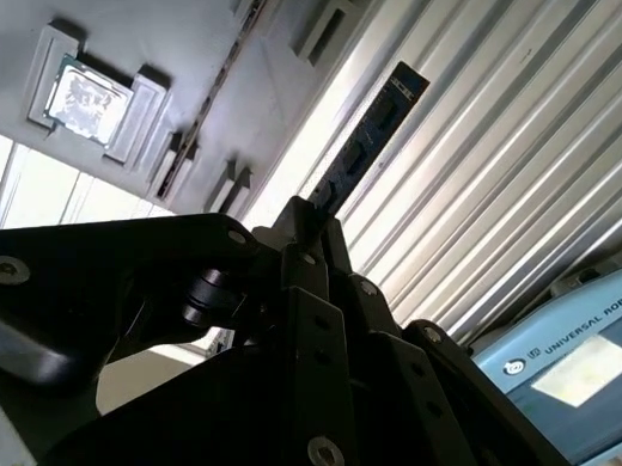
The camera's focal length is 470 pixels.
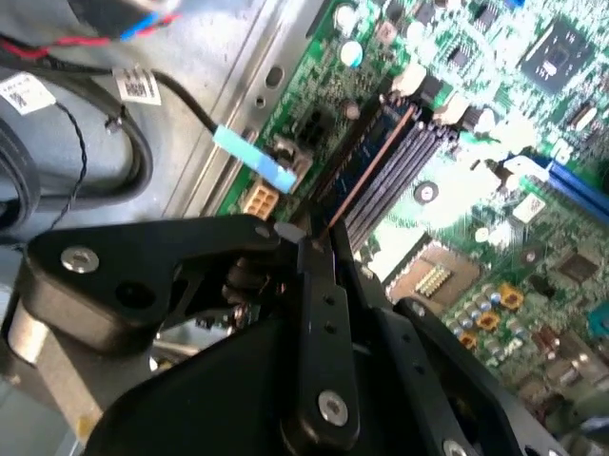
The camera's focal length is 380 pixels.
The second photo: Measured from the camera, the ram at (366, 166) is 13.4 cm away.
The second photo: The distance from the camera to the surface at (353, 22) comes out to 13.7 cm.
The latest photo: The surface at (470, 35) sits 14.2 cm from the camera.
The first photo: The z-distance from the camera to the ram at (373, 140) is 13.8 cm.
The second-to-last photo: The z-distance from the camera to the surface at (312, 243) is 12.8 cm.
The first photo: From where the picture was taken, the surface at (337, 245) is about 13.8 cm away.
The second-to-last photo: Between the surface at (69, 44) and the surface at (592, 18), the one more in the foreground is the surface at (69, 44).
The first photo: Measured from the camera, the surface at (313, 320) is 9.0 cm away.
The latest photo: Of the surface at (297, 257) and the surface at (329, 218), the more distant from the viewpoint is the surface at (329, 218).
